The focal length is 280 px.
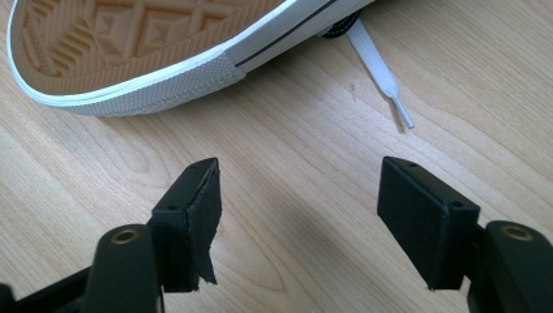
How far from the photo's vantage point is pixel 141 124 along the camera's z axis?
0.149 meters

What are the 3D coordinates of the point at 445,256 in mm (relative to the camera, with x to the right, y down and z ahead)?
(41, 25, 69)

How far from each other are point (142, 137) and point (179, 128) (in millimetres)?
19

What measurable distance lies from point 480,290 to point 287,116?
10.8 centimetres

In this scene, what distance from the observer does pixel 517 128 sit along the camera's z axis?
0.495ft

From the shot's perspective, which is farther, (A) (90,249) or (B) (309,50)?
(B) (309,50)

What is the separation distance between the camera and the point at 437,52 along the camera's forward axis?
6.26 inches

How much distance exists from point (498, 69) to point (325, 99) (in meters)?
0.100

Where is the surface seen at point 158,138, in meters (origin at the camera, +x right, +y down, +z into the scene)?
(-0.061, -0.009, 0.147)

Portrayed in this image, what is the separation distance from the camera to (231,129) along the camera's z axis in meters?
0.149

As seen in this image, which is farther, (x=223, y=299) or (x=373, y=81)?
(x=373, y=81)

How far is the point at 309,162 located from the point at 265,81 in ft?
0.165

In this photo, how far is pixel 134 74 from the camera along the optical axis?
0.333ft

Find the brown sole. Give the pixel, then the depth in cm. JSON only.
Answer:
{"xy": [131, 44], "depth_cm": 10.3}

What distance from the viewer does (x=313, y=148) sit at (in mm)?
147

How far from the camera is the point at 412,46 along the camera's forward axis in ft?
0.523

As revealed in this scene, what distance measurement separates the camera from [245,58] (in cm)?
10.5
